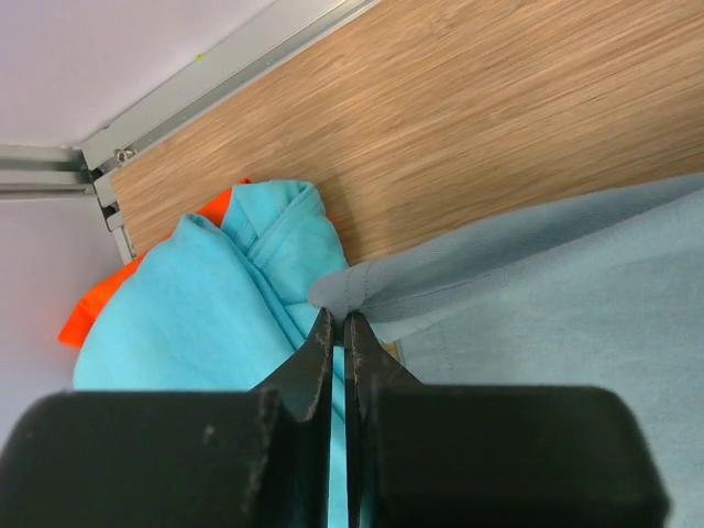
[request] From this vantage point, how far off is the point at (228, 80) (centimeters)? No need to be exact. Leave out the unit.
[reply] 25
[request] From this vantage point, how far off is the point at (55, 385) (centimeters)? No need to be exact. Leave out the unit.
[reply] 30
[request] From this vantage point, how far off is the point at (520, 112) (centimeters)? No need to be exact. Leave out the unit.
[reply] 18
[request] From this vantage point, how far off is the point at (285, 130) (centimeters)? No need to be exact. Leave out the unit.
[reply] 23
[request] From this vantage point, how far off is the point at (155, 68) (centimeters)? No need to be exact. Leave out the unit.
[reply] 26
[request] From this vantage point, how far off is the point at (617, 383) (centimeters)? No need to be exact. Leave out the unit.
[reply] 18
